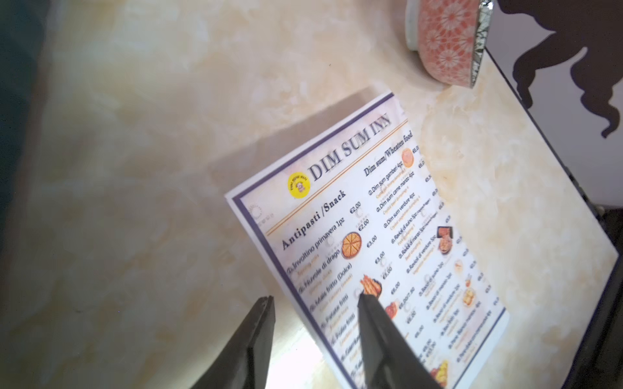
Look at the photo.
Using the camera on my hand, how far up or down is the menu from where I point (centimetres)? Use signs: + is down. Answer: -0.4
Do I correct left or right to get aligned with the menu? Answer: right
Work out how far the menu is from the camera's viewpoint. In centimetres, please. Answer: 15.1
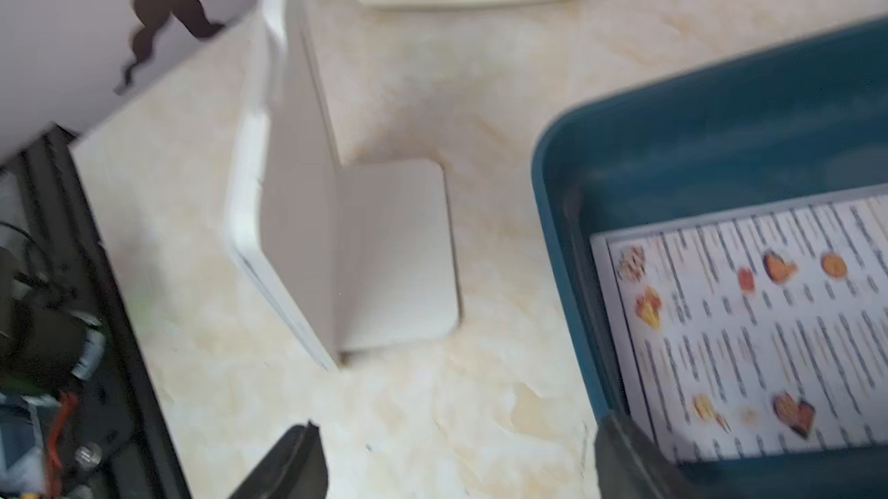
Do I correct left or right to get aligned with the white printed paper menu? Answer: right
Work out how far the white printed paper menu is from the camera's viewpoint. In centimetres, please. Answer: 29.4
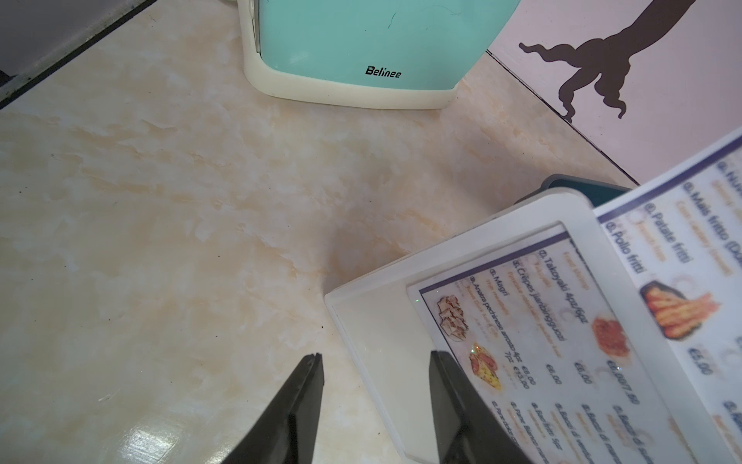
Do I correct left or right to get aligned with the curled menu? Answer: right
Work out how far the curled menu is from the camera's viewpoint. In centimetres, please. Answer: 12.6
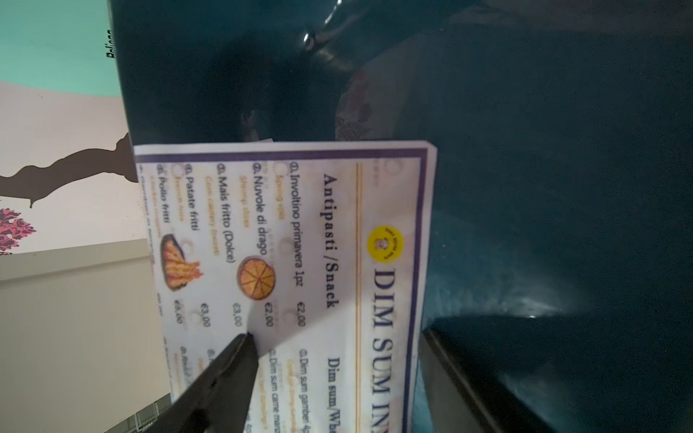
Do I correct left or right to get aligned with the white printed paper menu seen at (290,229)? Answer: left
Work out how far the white printed paper menu is from the camera's viewpoint. In centimetres, please. Answer: 8.2
